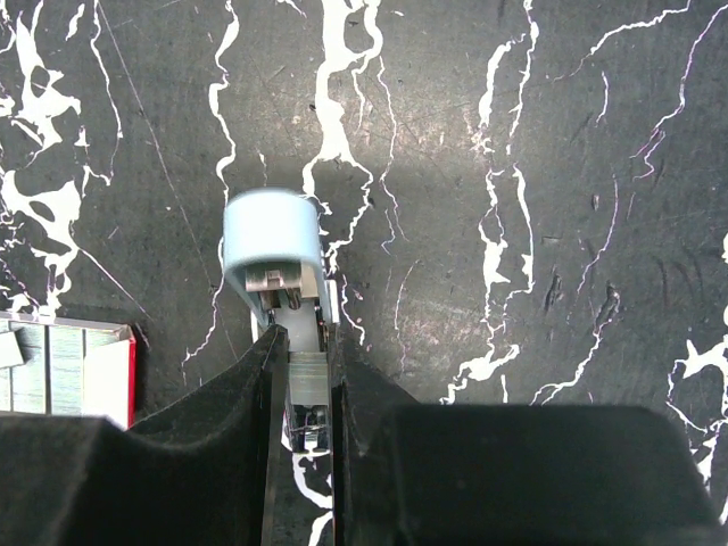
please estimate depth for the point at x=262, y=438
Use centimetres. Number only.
10

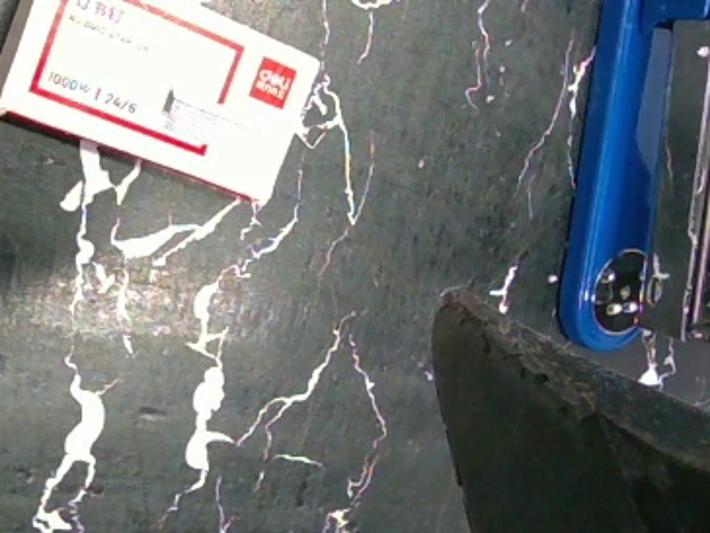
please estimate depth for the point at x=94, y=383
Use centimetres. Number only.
21

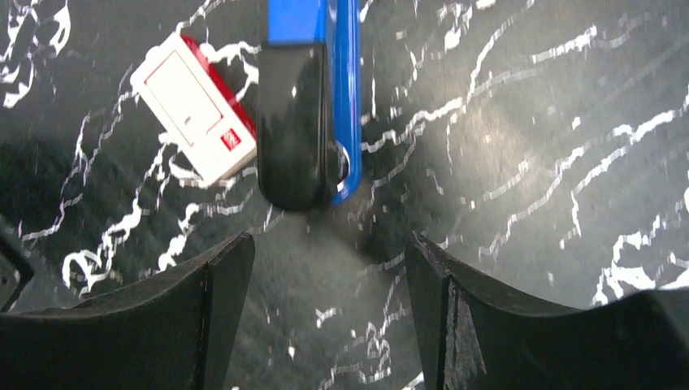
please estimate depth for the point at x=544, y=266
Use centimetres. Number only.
18

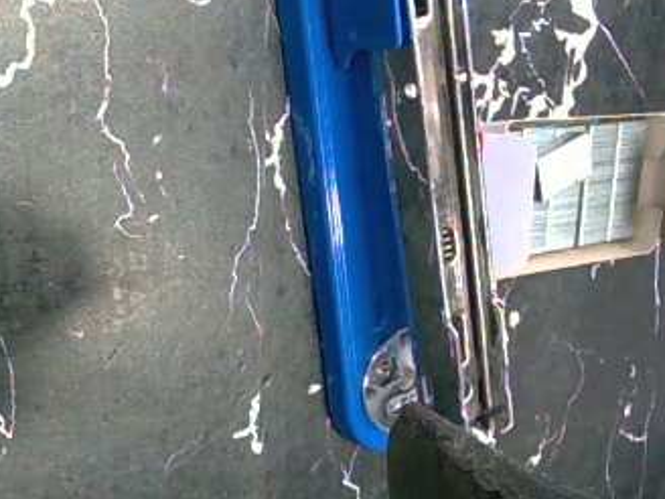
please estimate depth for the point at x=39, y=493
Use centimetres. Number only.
18

